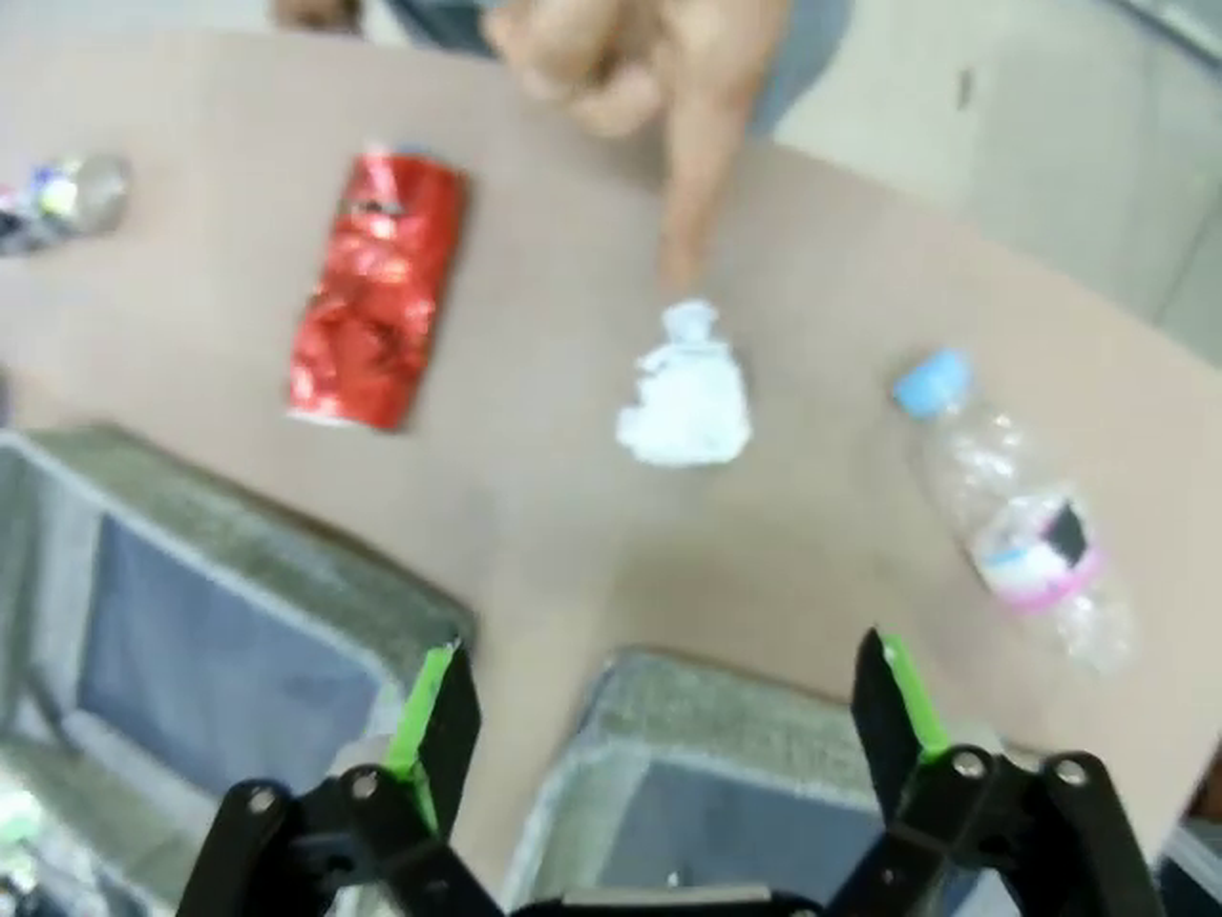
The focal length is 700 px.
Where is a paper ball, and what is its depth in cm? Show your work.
Position in the image: (686, 400)
Edge pixels: (672, 306), (686, 466)
Apparent size = sqrt((686 - 672)**2 + (466 - 306)**2) = 161 px
True size ~ 6.7 cm
Distance from the camera = focal length * true size / apparent size = 700 * 6.7 / 161 = 29.1 cm
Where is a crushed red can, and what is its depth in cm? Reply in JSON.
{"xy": [377, 287], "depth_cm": 28.5}
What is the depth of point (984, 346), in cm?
29.4
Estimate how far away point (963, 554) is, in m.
0.302
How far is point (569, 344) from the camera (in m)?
0.315
